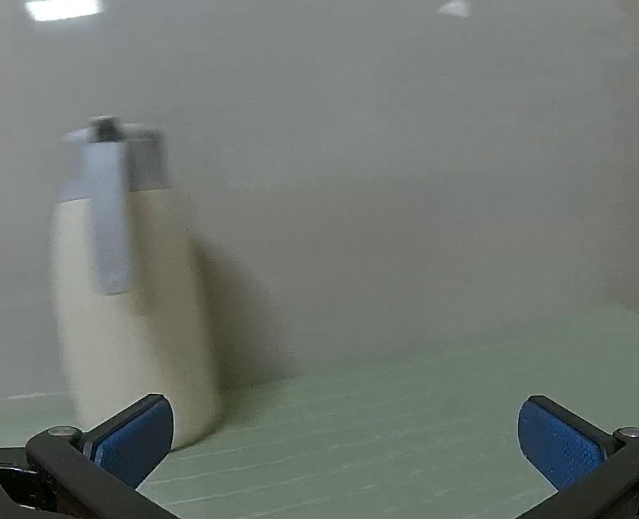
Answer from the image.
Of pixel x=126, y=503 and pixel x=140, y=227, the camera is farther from pixel x=140, y=227.
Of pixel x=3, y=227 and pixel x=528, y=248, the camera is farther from pixel x=528, y=248.
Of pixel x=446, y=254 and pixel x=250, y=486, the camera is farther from pixel x=446, y=254.
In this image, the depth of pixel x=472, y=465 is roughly 33.1cm.
